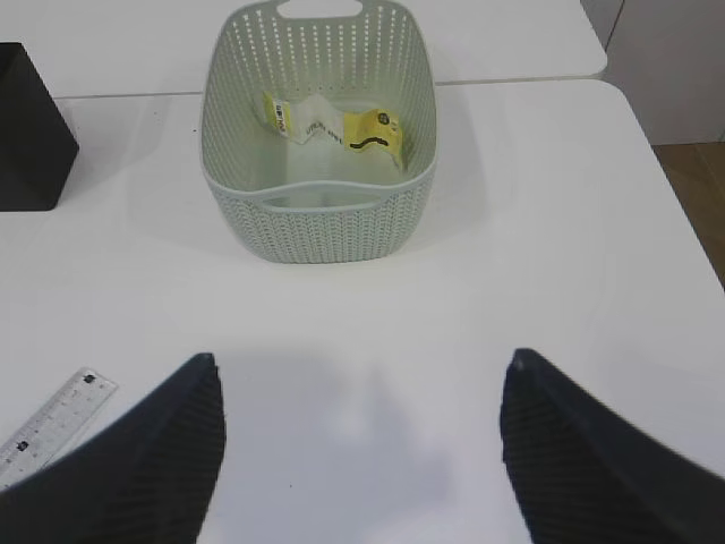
Query: Robot, how far forward along the gripper's axis is the basket at pixel x=318, y=227 from your fingertips? Use m.
Result: 0.231 metres
Query: In the left-right direction, how far is the basket at pixel x=318, y=227 from the fingers? Use m.
Result: left 0.022 metres
